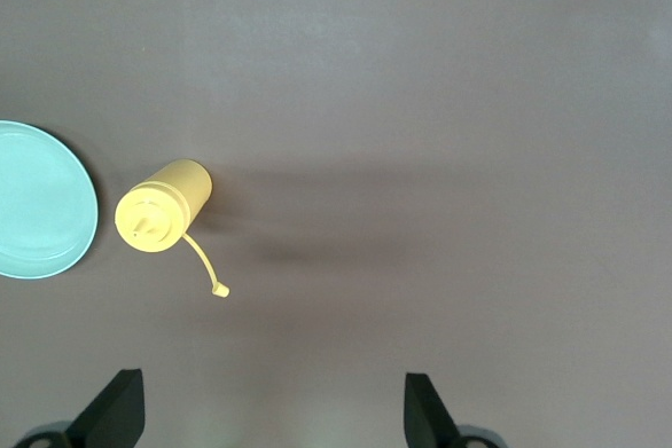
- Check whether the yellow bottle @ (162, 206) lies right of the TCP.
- no
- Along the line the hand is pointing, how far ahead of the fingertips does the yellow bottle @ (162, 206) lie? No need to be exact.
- about 0.24 m
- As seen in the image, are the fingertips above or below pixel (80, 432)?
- above
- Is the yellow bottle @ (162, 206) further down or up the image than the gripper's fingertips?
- up
